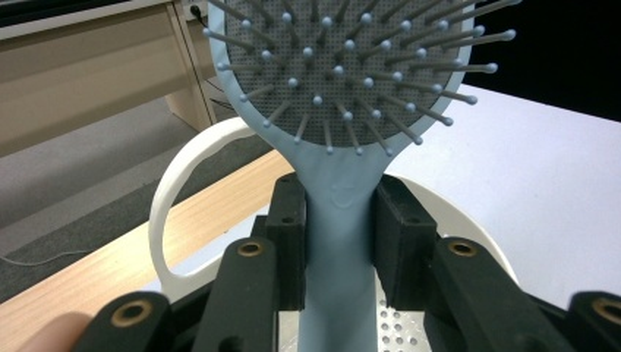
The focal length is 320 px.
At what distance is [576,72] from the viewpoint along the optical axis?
0.65 meters

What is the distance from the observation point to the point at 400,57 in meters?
0.08

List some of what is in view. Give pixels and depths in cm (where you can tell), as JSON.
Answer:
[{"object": "white slatted basket", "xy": [170, 198]}, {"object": "light blue hairbrush", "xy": [340, 88], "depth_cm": 8.1}]

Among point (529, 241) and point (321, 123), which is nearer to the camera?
point (321, 123)

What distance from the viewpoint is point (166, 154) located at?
1689mm

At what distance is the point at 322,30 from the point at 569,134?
410 millimetres

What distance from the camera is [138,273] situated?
292 millimetres

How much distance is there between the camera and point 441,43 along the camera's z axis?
0.249 ft

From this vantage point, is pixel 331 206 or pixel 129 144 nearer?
pixel 331 206

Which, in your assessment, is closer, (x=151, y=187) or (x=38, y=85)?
(x=38, y=85)

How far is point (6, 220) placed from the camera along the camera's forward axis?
4.525 ft

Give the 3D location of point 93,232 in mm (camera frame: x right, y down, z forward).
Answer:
(-890, 229, 1288)

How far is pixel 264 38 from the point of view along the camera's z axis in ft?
0.25

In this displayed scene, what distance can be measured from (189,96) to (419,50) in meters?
1.74

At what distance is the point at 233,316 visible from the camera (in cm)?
5.2

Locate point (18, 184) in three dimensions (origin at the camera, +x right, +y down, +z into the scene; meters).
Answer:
(-1.476, 0.039, 1.591)

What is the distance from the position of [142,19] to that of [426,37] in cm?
151.1

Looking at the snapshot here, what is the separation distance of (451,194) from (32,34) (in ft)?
4.71
